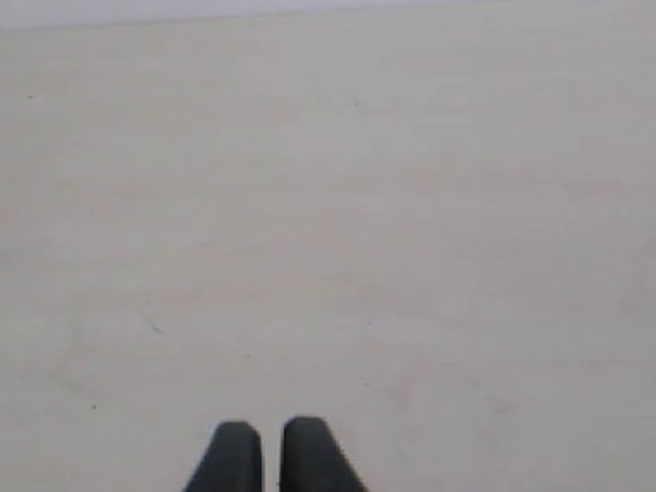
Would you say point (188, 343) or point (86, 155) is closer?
point (188, 343)

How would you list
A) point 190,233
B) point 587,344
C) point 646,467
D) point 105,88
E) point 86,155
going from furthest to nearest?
point 105,88
point 86,155
point 190,233
point 587,344
point 646,467

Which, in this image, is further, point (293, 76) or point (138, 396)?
point (293, 76)

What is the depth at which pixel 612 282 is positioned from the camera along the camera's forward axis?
0.39 m

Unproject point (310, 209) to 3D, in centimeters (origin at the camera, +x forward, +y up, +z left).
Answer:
(44.4, 1.9, 0.9)

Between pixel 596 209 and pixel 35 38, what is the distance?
44.9cm

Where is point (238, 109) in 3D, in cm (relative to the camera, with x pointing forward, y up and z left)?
(53.8, 8.7, 5.7)

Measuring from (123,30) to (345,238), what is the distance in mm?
332

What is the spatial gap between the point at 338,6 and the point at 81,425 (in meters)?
0.43

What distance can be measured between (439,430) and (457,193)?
0.522 feet

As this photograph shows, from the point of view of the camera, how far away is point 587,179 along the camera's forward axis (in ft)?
1.48

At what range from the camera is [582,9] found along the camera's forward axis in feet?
2.05

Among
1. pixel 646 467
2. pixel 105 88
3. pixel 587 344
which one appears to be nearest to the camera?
pixel 646 467

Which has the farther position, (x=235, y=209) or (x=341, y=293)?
(x=235, y=209)

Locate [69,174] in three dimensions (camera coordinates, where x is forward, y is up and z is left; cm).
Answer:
(48.7, 4.2, 15.0)

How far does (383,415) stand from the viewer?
0.33 metres

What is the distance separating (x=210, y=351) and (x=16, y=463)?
9.0cm

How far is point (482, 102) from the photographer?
1.728ft

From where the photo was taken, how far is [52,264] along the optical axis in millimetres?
418

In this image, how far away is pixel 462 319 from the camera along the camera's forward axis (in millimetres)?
371

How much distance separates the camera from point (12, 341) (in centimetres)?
37.3

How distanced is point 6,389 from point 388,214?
0.662 feet

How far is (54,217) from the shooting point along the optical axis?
17.79 inches
